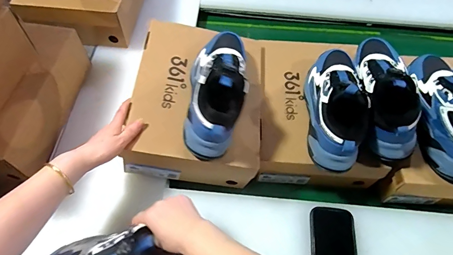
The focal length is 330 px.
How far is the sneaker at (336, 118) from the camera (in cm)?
61.5
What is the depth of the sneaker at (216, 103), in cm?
58.4
